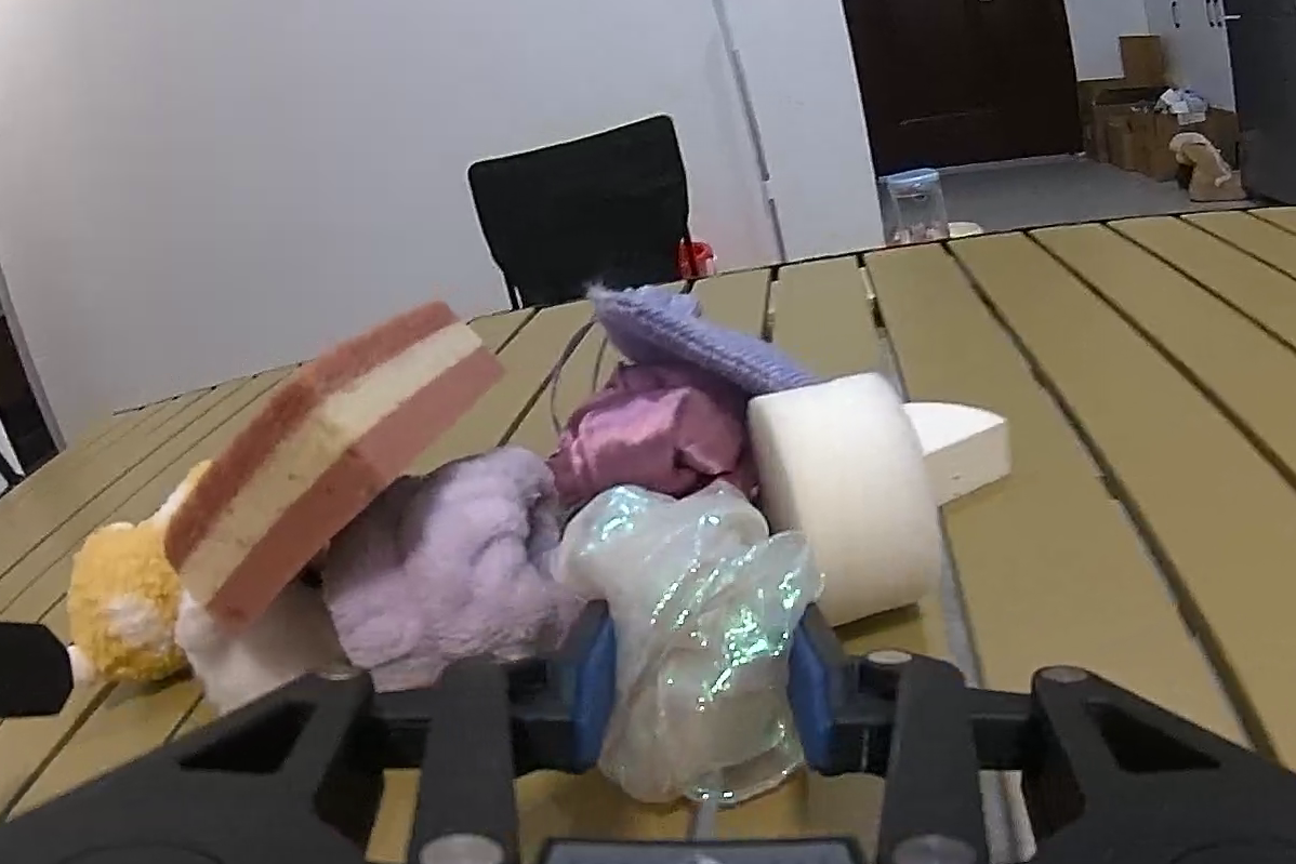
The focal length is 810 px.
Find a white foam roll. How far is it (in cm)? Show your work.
Pixel: (835, 449)
Edges: (820, 385), (873, 613)
Size in the image = √((873 - 820)² + (613 - 385)²) = 234 px
Actual size ≈ 5.5 cm
Distance = focal length · actual size / size in the image = 810 · 5.5 / 234 = 19.0 cm
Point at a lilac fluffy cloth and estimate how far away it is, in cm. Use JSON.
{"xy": [438, 575], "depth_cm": 17.7}
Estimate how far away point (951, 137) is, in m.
3.684
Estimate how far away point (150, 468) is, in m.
0.487
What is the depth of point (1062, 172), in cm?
334.7
